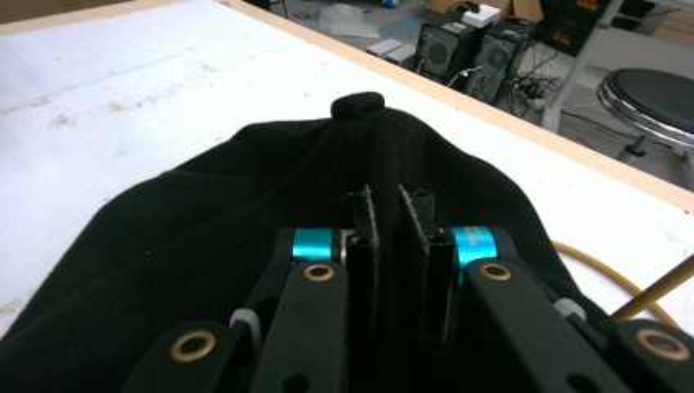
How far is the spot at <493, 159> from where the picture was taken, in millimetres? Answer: 296 millimetres
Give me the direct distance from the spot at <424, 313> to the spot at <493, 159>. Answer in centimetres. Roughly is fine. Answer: 25 centimetres
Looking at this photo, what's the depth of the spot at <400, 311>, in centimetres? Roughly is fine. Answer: 9 centimetres
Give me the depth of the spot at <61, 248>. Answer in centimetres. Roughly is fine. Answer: 19 centimetres
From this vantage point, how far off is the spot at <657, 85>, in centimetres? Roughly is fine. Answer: 84 centimetres
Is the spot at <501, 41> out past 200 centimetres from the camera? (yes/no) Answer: no
